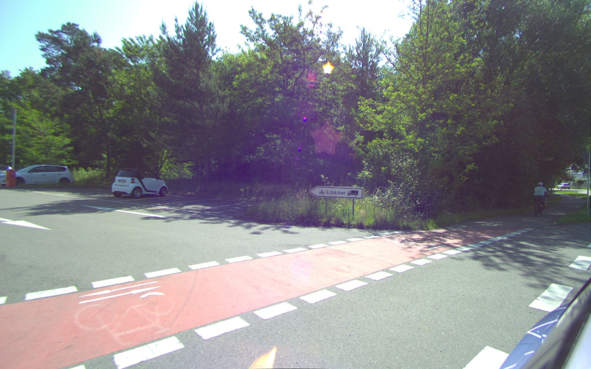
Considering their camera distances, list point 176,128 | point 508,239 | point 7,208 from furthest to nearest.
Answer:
point 176,128 → point 7,208 → point 508,239

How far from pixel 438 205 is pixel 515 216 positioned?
13.2 ft

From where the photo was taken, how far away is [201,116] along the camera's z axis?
19366 millimetres

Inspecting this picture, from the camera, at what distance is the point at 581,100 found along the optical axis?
15.6m

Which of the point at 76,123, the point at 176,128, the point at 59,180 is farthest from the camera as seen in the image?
the point at 76,123

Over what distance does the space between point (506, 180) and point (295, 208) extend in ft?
50.8

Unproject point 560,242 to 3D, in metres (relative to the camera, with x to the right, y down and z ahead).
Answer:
(7.02, 1.54, 7.98)

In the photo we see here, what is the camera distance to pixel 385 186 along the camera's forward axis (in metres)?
16.7

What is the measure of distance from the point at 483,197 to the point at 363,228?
42.7ft

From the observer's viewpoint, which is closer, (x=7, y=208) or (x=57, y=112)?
(x=7, y=208)

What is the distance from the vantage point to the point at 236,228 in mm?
9093

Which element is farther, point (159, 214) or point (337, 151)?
point (337, 151)

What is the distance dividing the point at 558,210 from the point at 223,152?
2089cm

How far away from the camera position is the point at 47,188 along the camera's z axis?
18829 millimetres

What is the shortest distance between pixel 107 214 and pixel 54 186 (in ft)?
45.5

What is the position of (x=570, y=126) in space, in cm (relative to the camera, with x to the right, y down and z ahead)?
(1520, -285, 1664)

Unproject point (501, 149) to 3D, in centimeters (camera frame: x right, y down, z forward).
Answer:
(1495, -218, 2175)

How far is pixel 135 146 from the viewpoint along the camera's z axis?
80.3ft

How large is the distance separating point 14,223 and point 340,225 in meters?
9.38

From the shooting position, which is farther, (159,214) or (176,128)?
(176,128)

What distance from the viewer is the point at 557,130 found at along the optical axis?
19.0m

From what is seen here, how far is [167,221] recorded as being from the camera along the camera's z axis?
984cm

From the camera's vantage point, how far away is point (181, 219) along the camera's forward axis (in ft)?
34.1
